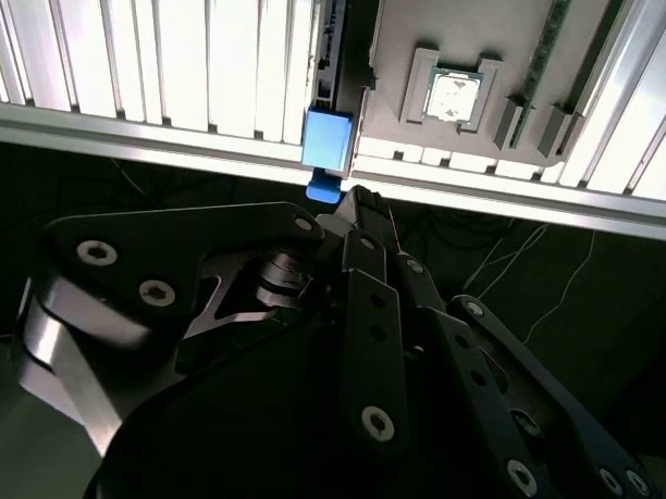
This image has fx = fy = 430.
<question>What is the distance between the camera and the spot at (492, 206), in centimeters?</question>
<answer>38.1</answer>
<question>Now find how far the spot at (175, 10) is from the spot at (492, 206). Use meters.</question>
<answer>0.301</answer>
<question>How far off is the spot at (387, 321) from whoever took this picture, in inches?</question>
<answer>3.6</answer>
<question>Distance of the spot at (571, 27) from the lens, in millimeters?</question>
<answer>293</answer>
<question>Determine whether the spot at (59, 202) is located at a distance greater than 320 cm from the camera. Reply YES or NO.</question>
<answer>NO</answer>
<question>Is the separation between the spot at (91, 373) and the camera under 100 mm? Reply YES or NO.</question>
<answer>YES</answer>
